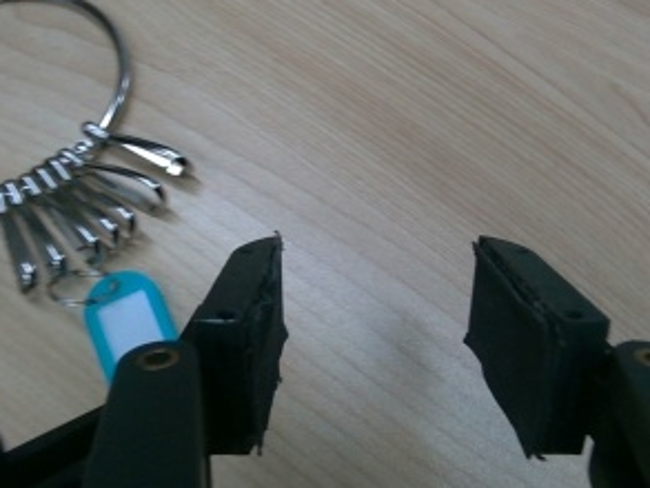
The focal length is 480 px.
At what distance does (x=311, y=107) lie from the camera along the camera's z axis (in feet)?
0.54

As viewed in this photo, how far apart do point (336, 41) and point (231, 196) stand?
0.07 meters

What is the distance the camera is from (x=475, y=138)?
0.16 metres

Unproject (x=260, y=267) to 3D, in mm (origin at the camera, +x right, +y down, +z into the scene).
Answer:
(-11, 4, 88)

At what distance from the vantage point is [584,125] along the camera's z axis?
16.7cm

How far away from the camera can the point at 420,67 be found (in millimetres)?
172

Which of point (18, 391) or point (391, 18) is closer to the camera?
point (18, 391)

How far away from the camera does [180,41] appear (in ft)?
0.57

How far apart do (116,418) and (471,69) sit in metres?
0.16

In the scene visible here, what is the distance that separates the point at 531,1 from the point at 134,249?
17.2 centimetres

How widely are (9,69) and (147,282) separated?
0.310 feet

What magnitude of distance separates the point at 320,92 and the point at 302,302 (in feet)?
0.24

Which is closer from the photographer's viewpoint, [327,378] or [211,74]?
[327,378]

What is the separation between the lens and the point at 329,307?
144mm

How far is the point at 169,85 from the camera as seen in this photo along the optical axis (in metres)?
0.17

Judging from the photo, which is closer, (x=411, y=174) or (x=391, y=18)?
(x=411, y=174)

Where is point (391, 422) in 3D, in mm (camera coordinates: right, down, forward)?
(19, 50, 134)

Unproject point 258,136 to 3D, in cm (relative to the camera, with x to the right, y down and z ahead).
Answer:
(-2.2, -3.6, 16.2)

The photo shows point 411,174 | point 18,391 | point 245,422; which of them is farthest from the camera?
point 411,174

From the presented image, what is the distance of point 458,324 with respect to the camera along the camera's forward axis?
144 mm

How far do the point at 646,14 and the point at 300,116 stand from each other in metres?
0.14

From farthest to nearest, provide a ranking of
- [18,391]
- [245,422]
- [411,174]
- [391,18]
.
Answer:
[391,18]
[411,174]
[18,391]
[245,422]

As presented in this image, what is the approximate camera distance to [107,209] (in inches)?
5.93
